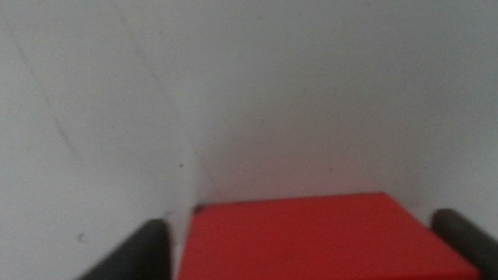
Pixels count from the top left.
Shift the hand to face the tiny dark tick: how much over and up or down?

Approximately 3 centimetres to the left and 1 centimetre up.

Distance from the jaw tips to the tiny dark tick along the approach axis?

Something like 2 centimetres.

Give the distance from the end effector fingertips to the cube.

It's 2 centimetres.

